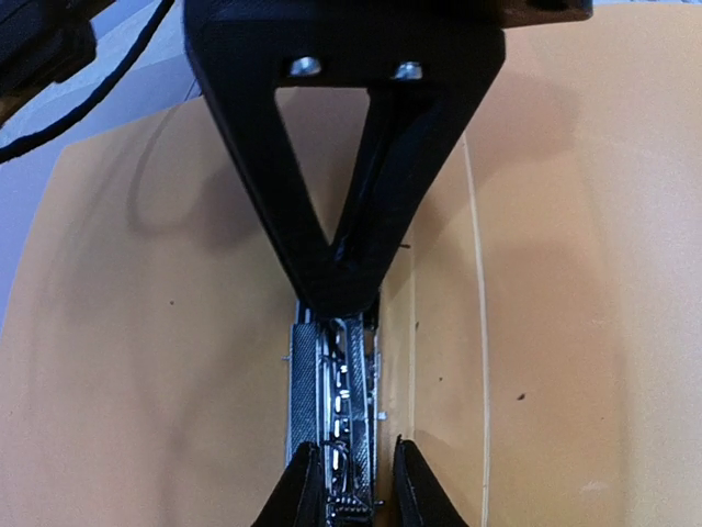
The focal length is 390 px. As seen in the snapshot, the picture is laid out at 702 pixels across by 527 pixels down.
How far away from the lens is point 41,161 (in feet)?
0.787

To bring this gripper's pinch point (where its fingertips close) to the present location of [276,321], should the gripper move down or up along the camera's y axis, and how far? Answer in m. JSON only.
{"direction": "up", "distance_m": 0.033}

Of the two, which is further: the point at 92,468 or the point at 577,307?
the point at 92,468

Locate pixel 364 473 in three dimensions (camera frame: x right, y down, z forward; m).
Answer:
(0.003, 0.055, 0.092)

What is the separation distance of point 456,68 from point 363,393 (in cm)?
8.2

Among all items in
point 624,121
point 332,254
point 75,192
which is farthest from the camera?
point 75,192

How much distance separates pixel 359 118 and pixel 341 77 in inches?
3.42

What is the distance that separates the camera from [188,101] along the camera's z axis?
0.192 meters

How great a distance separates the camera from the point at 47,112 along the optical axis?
28.9 cm

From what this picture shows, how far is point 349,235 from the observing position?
0.296 ft

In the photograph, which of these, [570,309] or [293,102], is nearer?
[570,309]

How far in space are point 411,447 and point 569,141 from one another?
0.112 meters

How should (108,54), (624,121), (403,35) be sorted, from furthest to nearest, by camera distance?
(108,54), (624,121), (403,35)

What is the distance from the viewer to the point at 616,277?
9.5 centimetres

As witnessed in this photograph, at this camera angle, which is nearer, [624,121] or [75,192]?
[624,121]

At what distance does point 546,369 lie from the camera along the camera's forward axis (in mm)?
92

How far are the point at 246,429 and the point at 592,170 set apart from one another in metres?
0.140

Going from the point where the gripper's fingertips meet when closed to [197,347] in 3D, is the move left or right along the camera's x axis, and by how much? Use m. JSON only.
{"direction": "left", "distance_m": 0.054}

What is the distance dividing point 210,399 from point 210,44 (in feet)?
0.341

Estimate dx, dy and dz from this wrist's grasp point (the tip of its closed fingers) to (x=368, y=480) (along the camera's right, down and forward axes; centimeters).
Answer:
(0.3, 0.6, -0.3)

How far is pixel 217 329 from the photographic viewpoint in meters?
0.125

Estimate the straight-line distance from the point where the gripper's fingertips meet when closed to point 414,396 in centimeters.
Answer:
2.2

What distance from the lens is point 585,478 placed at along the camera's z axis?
76 mm

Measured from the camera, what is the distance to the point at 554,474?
0.080m

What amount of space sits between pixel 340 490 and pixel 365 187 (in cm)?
7.7

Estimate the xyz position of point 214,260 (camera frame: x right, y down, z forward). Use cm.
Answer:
(-5.1, -0.1, 13.8)

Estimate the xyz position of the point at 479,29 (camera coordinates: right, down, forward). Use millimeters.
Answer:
(25, -46, 63)
